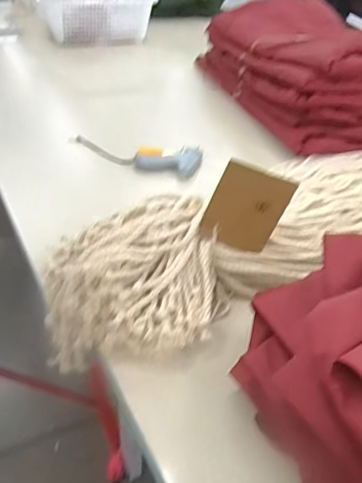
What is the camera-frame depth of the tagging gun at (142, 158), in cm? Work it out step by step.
Edges: (73, 140), (203, 154)
Real span across the view ≈ 24.7 cm
Span in pixels = sqrt((203 - 73)^2 + (154 - 140)^2) = 131 px
Focal length ≈ 470 px
Distance = focal length * real span / span in pixels = 470 * 24.7 / 131 = 88.6 cm
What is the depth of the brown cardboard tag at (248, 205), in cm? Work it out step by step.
Edges: (264, 170), (228, 245)
Real span across the view ≈ 9.9 cm
Span in pixels = sqrt((264 - 228)^2 + (245 - 170)^2) = 83 px
Distance = focal length * real span / span in pixels = 470 * 9.9 / 83 = 56.1 cm
